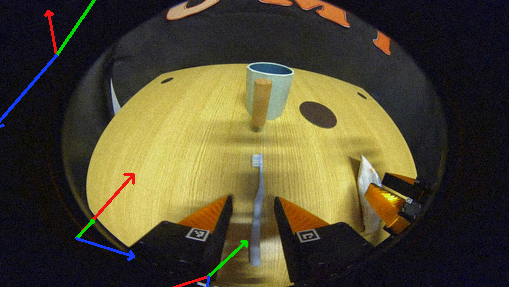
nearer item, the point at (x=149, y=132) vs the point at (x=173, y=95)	point at (x=149, y=132)
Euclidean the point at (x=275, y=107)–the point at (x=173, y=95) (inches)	12.4
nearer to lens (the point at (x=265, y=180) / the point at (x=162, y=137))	point at (x=265, y=180)
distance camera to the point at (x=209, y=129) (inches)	9.0
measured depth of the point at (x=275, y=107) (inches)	8.5
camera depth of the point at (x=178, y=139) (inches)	8.3
